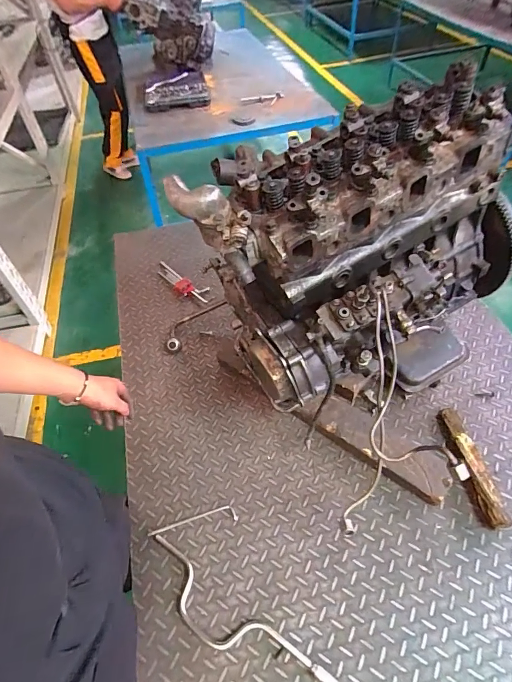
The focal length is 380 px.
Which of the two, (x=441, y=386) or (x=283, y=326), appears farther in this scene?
(x=441, y=386)

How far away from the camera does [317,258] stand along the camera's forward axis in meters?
0.616

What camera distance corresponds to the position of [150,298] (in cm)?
120.4

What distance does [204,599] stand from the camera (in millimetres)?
683

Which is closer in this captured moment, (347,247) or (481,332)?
(347,247)

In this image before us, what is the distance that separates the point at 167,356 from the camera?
3.491 feet

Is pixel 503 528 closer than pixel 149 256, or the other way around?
pixel 503 528

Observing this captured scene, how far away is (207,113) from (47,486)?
7.502 feet

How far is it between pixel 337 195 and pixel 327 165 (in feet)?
0.198

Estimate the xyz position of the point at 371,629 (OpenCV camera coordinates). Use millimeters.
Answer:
(203, 509, 648)

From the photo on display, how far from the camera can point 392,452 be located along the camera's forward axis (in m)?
0.821

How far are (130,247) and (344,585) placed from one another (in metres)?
1.232

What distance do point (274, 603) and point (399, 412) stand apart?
50.2 centimetres

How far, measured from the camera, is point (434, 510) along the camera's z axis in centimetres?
77.4

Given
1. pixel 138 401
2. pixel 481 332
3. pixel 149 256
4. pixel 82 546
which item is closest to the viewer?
pixel 82 546

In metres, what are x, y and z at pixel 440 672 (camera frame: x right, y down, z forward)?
(0.304, 0.549, 0.608)

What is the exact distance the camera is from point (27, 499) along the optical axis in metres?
0.390

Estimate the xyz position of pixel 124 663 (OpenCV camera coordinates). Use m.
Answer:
(-0.191, 0.472, 0.530)

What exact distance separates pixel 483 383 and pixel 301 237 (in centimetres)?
68.9

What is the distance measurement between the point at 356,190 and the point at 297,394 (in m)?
0.336

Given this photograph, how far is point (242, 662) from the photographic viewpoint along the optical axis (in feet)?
2.045

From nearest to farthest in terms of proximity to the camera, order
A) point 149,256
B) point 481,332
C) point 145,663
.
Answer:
point 145,663
point 481,332
point 149,256

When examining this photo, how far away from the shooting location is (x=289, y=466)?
84.9 centimetres
